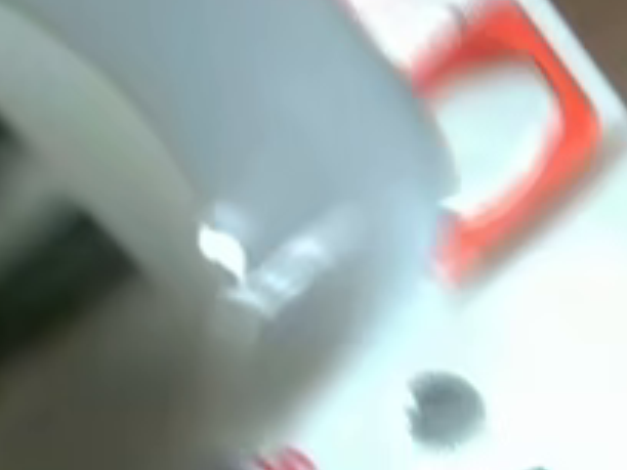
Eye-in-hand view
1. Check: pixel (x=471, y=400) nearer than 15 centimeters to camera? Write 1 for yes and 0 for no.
1
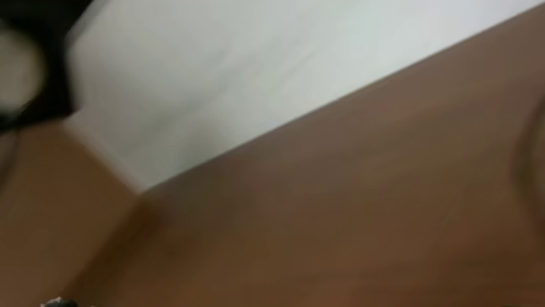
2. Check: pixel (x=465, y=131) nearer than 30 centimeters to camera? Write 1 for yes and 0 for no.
0
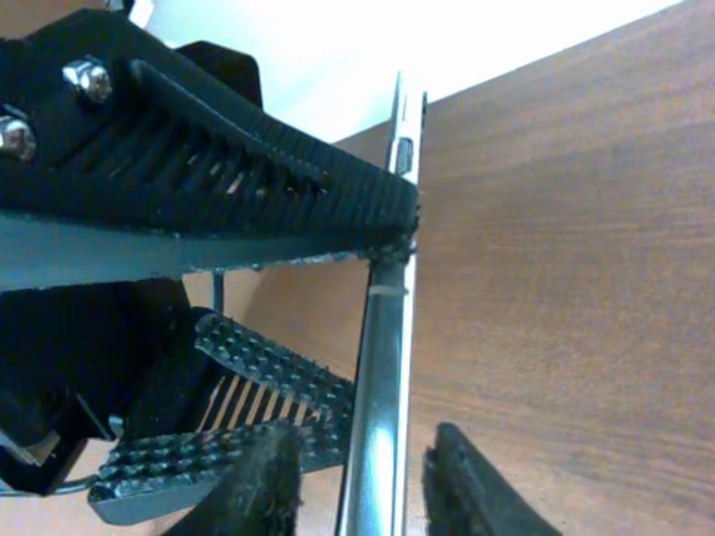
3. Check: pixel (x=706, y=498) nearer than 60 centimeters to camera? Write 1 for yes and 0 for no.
1
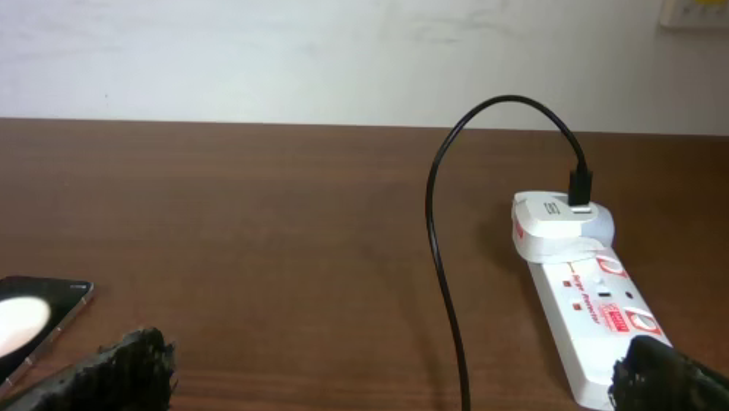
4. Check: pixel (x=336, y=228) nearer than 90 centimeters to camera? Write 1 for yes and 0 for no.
1
